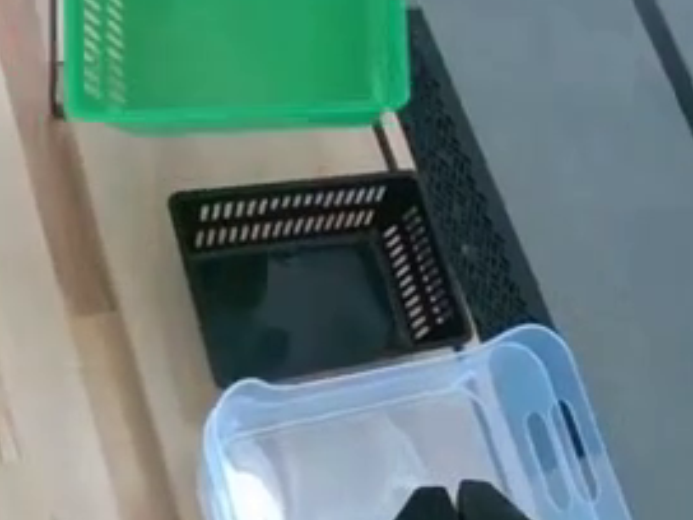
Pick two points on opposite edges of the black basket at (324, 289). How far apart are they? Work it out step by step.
True size ≈ 15.2 cm
Opposite edges: (193, 294), (437, 245)
Size in the image = √((437 - 193)² + (294 - 245)²) = 249 px
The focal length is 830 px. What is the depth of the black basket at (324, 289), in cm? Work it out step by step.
Distance = focal length · true size / size in the image = 830 · 15.2 / 249 = 50.7 cm
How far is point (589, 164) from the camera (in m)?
1.844
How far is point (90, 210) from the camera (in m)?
0.532
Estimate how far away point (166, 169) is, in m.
0.510
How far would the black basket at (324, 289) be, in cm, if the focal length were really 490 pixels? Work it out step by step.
Distance = focal length · true size / size in the image = 490 · 15.2 / 249 = 29.9 cm
